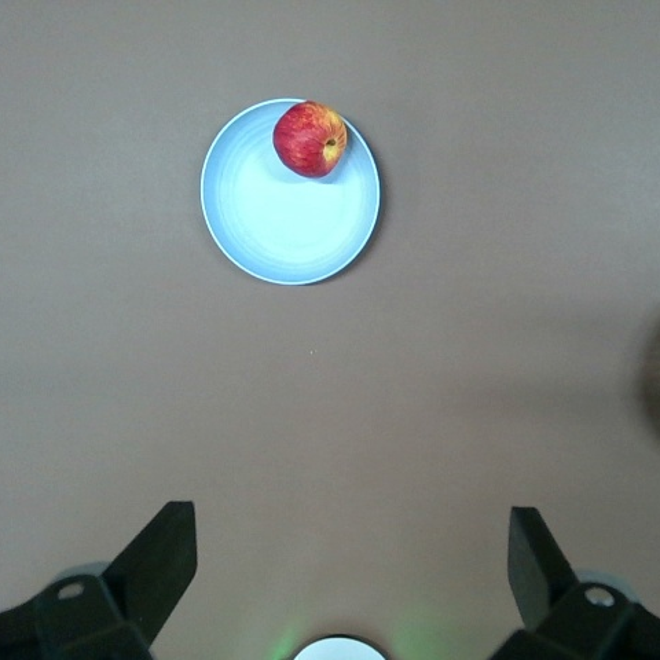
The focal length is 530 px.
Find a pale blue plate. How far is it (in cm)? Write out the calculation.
Pixel: (289, 227)
Opposite edges: (206, 155), (372, 230)
Span in pixels = √((372 − 206)² + (230 − 155)²) = 182 px
Physical span ≈ 19.9 cm
Depth = focal length × physical span ÷ span in pixels = 530 × 19.9 ÷ 182 = 58.0 cm
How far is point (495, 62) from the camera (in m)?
0.574
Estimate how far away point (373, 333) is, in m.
0.632
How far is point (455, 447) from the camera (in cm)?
65.3
